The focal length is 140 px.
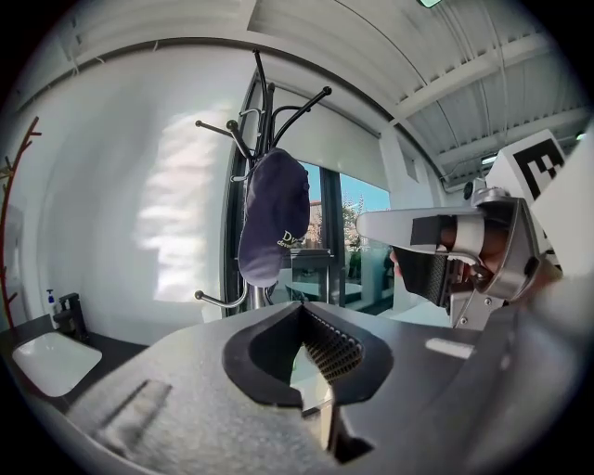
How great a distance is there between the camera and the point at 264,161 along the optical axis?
0.742ft

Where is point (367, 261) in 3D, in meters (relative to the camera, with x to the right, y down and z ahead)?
(0.747, 0.278, 1.423)

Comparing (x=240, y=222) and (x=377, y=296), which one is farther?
(x=377, y=296)

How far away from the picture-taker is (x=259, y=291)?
0.277 metres

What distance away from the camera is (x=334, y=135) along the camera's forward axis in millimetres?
1047

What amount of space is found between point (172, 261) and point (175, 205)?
203 mm

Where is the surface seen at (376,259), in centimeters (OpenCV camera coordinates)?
(89.7, 27.3, 148.1)

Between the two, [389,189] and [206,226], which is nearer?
[206,226]

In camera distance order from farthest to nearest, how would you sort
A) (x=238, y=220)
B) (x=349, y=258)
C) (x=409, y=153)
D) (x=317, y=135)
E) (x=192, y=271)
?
1. (x=409, y=153)
2. (x=349, y=258)
3. (x=317, y=135)
4. (x=238, y=220)
5. (x=192, y=271)

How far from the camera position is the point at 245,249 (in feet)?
0.741

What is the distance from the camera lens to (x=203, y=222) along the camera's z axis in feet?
1.494

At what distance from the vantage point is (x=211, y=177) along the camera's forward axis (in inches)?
18.70

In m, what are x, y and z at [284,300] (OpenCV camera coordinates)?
(-0.102, 0.471, 0.963)

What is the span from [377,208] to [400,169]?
21.46 inches

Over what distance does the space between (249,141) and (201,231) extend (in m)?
0.627

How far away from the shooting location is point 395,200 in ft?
4.266

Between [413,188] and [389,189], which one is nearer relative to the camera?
[389,189]

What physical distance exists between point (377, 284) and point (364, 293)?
232mm

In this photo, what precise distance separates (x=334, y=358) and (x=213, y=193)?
58.6cm

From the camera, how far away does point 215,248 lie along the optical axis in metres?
0.467

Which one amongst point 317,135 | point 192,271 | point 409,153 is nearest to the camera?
point 192,271

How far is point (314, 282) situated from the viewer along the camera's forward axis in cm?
106.7

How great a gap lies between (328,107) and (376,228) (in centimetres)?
159.0
